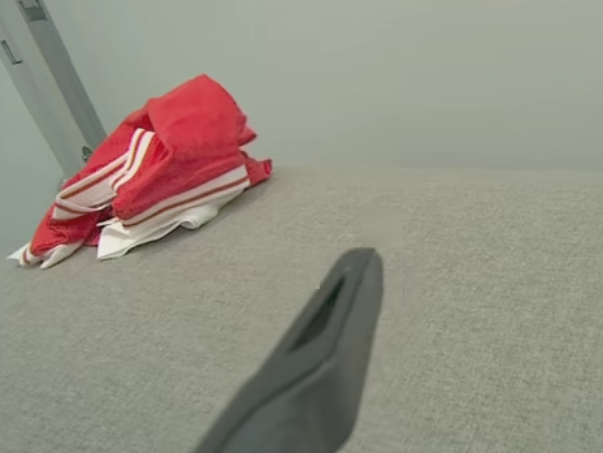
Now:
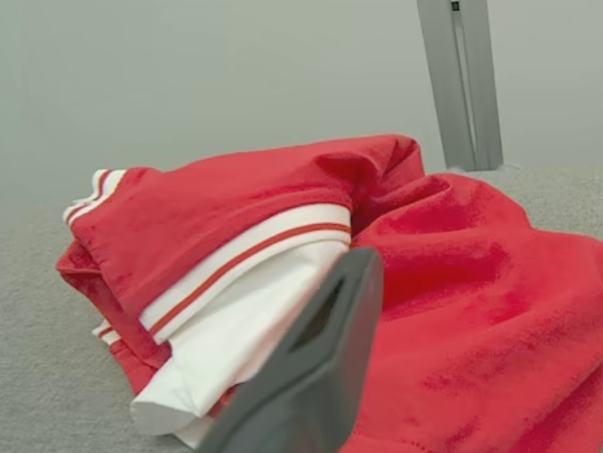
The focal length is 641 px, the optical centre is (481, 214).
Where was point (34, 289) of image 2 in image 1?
[290, 266]
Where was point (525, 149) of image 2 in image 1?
out of view
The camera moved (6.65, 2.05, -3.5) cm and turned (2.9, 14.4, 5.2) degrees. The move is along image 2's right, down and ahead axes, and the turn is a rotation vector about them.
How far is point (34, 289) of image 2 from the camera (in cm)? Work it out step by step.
Match in image 1: (290, 266)
Lens distortion: too large to triangulate
Estimated depth ≈ 39.3 cm
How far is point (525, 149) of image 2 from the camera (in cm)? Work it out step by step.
Match in image 1: out of view, so can't triangulate
Estimated depth ≈ 78.6 cm
